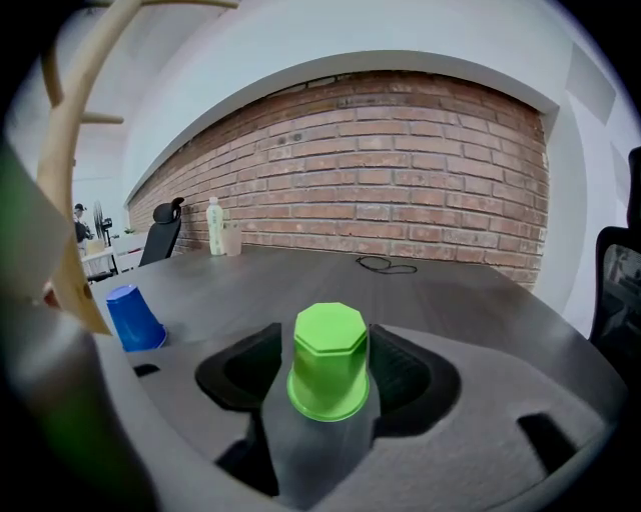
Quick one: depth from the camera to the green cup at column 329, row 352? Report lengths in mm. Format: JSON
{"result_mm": 76}
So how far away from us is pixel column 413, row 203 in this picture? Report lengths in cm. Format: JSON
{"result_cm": 43.3}
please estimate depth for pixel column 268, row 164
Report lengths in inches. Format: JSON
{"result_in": 22.2}
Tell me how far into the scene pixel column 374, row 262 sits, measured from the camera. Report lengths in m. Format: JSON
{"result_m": 0.444}
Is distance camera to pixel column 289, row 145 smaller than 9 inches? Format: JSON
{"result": false}
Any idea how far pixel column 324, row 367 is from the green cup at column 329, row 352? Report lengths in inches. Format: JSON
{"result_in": 0.5}
